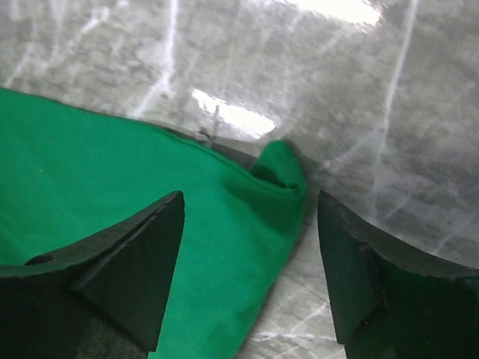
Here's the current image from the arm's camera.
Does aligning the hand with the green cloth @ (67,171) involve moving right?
no
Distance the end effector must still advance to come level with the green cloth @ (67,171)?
0.064 metres
